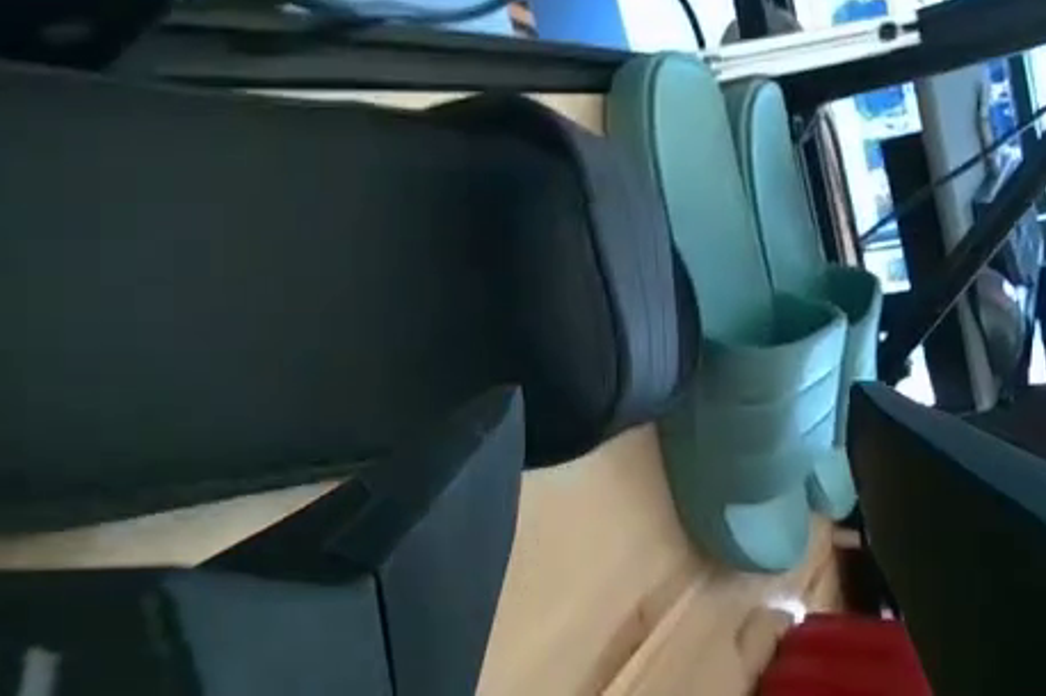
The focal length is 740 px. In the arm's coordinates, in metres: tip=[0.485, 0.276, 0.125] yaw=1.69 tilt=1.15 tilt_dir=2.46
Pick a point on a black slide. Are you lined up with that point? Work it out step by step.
Black slide: at (247, 309)
Where the gripper would land if it went straight down: (308, 448)
Error right in the image ≈ -0.018 m
Error up in the image ≈ 0.026 m
Image right, in the arm's axes = (cos(yaw), sin(yaw)) = (cos(1.69), sin(1.69)) = (-0.119, 0.993)
Image up, in the arm's axes = (-sin(yaw), cos(yaw)) = (-0.993, -0.119)
Move = error right × image right + error up × image up = -0.018 × (-0.119, 0.993) + 0.026 × (-0.993, -0.119) = (-0.024, -0.021) m
Target = tip + move = (0.485, 0.276) + (-0.024, -0.021) = (0.461, 0.255) m
Length of the move = √((-0.024)² + (-0.021)²) = 0.032 m
Lined up (within 0.02 m)? 0.032 ≥ 0.02, so no
